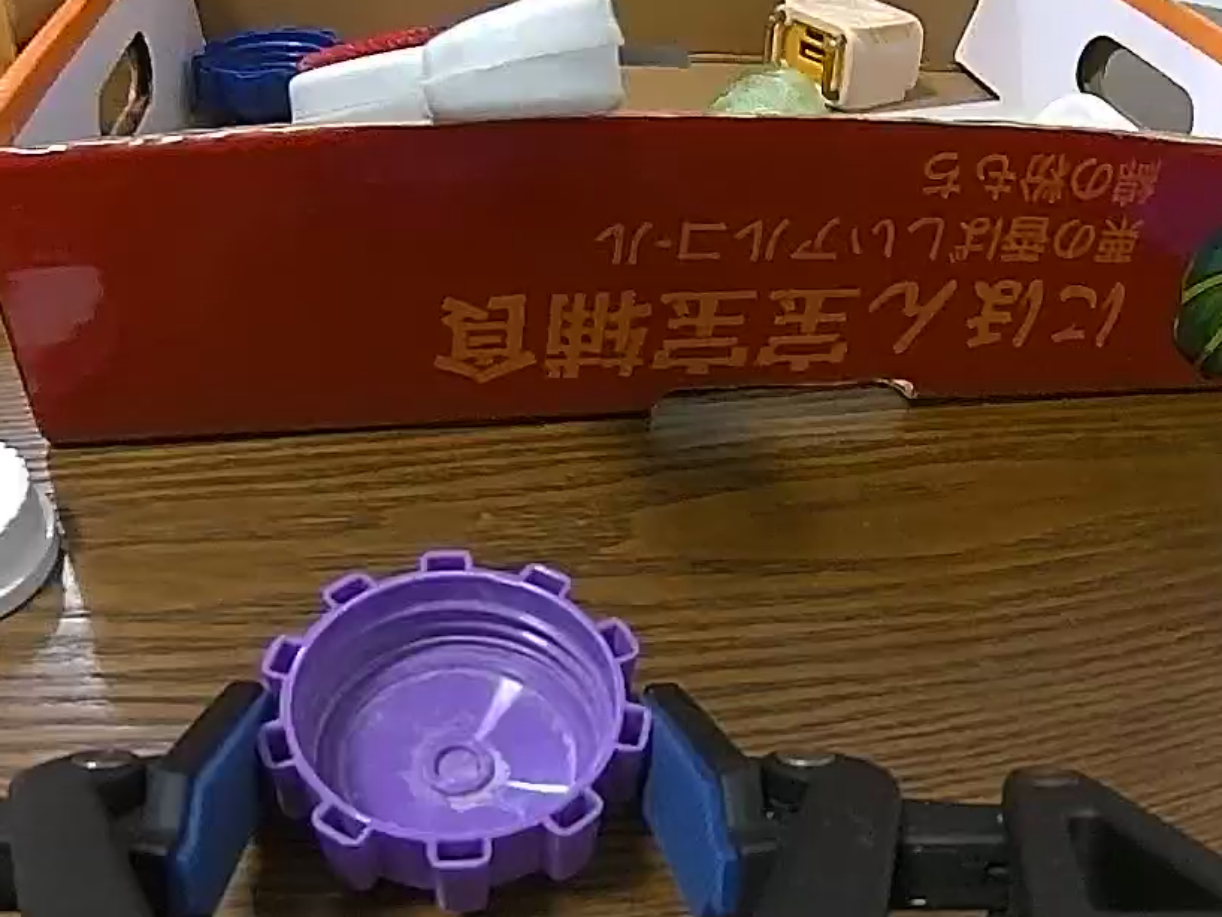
Prompt: If the image centre were the origin and the x-axis pointed left, would the red cardboard box @ (184, 278)'s x value be positive or negative?
Response: positive

Prompt: Does the part of the red cardboard box @ (184, 278) lie within pixel columns width / 2 to width?
Response: no

